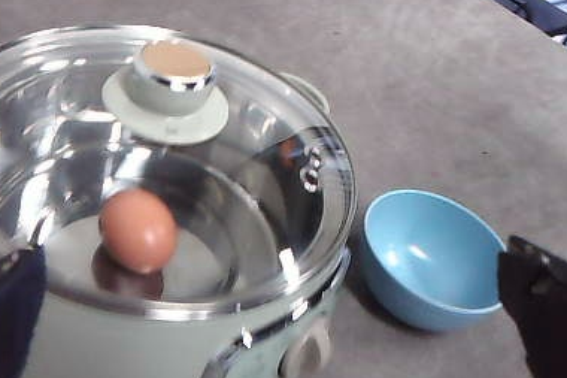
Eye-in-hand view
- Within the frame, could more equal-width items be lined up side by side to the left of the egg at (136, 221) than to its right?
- no
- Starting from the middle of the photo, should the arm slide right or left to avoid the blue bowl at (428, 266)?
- left
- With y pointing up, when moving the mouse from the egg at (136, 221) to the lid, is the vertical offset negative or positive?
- positive
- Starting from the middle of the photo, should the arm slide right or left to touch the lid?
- left
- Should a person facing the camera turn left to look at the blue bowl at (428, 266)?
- yes
